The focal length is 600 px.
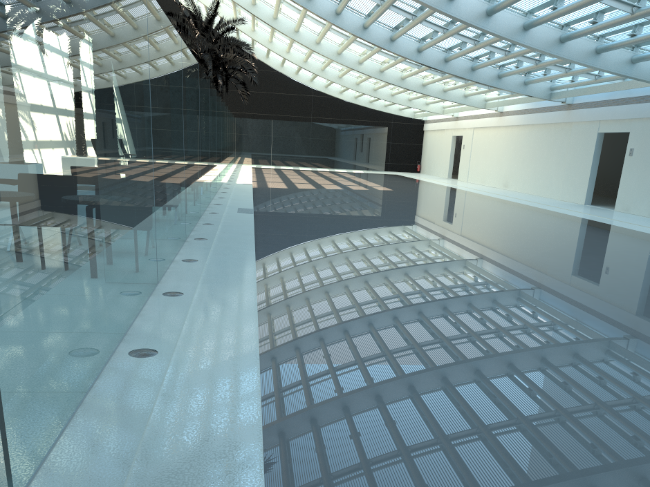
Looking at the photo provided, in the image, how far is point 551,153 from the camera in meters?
23.1

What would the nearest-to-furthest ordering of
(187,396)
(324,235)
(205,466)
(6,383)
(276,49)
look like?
1. (6,383)
2. (205,466)
3. (187,396)
4. (324,235)
5. (276,49)

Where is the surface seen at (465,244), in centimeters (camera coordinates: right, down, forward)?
(237, 3, 1029)

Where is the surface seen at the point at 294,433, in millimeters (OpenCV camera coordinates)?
(-162, 1006, 3101)

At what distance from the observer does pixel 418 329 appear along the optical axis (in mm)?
5174

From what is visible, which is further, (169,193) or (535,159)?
(535,159)

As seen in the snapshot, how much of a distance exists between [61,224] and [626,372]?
12.7 feet

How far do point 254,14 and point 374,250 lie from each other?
63.5 feet

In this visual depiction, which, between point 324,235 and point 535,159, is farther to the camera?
point 535,159

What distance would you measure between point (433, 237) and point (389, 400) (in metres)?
7.56

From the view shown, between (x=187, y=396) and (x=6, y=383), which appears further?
(x=187, y=396)

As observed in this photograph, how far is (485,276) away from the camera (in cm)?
765

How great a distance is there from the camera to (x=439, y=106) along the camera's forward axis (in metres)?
33.5

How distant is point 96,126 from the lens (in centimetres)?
379

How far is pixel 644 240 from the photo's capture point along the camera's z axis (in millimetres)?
12278

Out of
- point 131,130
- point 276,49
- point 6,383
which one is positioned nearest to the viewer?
point 6,383

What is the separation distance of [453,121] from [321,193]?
17.0m

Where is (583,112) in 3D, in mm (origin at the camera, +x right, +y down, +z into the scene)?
(8568, -4255, 20968)

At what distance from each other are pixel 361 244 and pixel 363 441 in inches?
267

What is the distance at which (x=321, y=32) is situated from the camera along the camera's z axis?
24244mm

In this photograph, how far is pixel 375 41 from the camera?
67.9 feet

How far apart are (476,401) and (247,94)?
3683cm

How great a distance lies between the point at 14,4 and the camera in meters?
2.56
